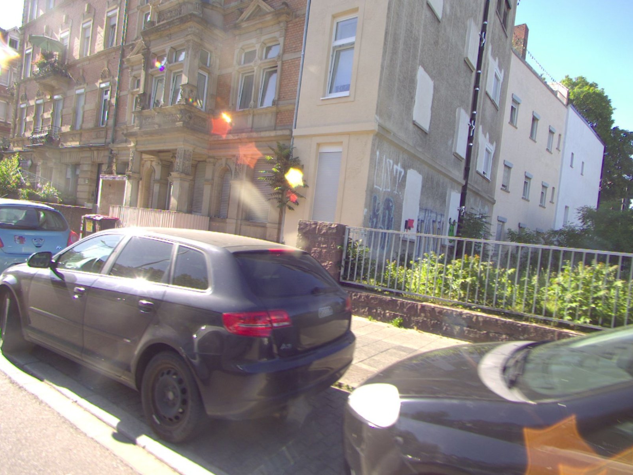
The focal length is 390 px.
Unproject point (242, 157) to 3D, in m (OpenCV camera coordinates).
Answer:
(-2.54, -2.66, 13.72)

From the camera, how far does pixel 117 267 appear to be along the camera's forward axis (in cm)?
342

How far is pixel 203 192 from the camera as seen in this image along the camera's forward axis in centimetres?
1552

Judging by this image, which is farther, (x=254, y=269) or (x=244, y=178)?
(x=244, y=178)

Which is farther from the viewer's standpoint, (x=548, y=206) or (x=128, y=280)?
(x=548, y=206)

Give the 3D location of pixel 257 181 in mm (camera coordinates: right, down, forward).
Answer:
(-2035, -1848, 13770)

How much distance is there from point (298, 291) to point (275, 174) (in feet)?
31.3

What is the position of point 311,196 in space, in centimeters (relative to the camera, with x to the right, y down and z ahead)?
(-12, -116, 1165)

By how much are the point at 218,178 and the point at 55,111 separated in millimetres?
15917

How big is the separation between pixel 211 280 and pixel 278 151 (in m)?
10.1

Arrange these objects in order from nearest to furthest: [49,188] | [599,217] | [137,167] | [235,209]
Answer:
1. [235,209]
2. [137,167]
3. [49,188]
4. [599,217]

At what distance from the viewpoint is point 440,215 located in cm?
1495

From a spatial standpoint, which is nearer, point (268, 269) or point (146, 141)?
point (268, 269)

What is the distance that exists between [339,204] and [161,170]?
947cm

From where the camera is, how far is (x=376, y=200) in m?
10.9

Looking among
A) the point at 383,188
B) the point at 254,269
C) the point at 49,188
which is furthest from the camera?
the point at 49,188

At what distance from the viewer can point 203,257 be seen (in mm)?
2936

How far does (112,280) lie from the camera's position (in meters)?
3.27

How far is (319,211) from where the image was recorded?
37.9 feet

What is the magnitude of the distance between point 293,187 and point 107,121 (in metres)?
12.9

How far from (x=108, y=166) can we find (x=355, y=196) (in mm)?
13765

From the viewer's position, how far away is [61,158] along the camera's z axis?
75.5 feet

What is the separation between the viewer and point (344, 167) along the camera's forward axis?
35.9 ft
